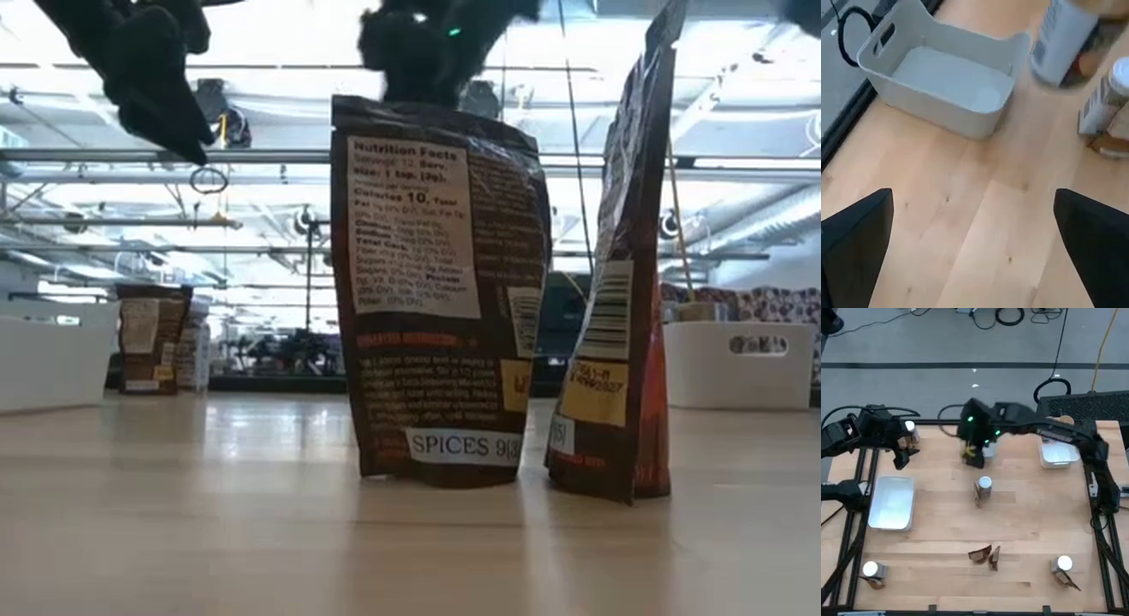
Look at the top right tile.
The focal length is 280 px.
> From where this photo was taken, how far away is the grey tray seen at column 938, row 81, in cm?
approx. 41.6 cm
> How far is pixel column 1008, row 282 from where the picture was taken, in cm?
approx. 30.7 cm
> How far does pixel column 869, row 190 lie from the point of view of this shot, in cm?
approx. 34.2 cm
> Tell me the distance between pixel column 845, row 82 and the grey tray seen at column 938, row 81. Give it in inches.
approx. 48.5 in
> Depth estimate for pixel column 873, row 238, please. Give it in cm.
approx. 8.2 cm
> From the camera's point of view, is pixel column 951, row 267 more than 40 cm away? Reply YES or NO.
NO
